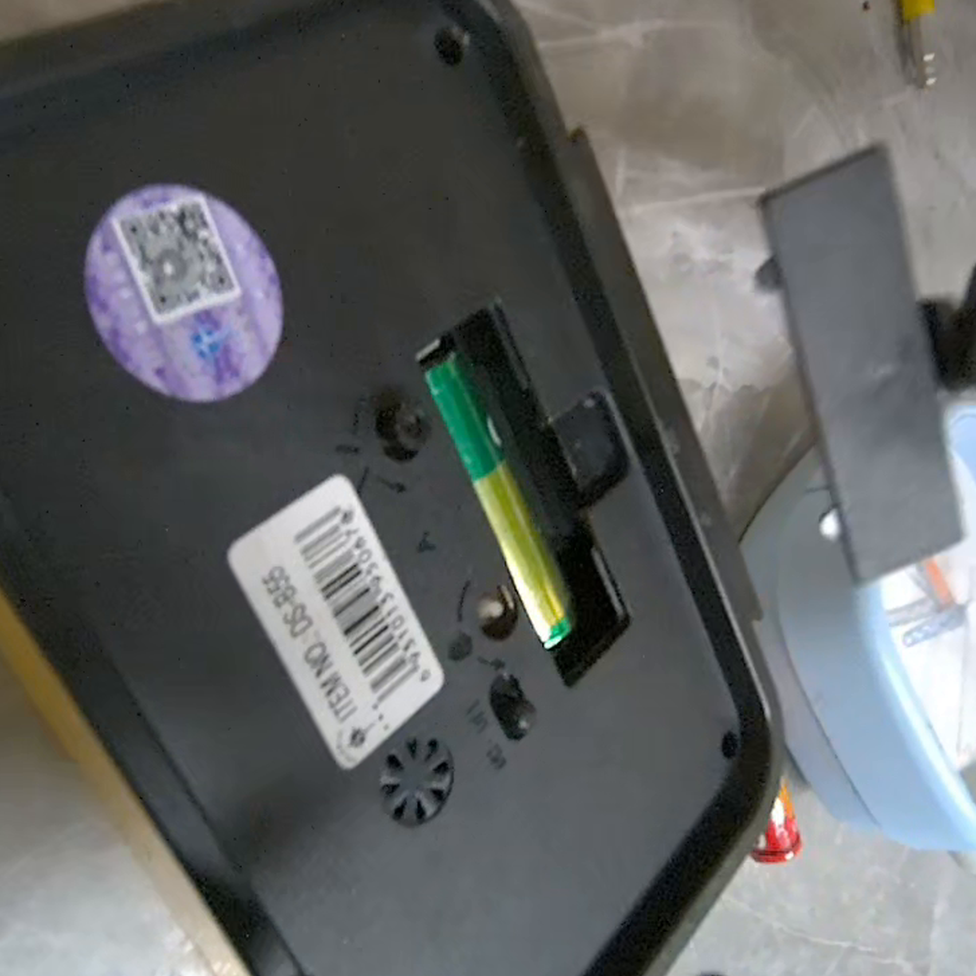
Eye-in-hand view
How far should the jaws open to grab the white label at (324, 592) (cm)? 1.8 centimeters
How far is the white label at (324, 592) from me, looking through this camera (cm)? 11.6 centimeters
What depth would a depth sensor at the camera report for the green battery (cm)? 13.2 centimeters
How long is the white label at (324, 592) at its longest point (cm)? 3.1 centimeters
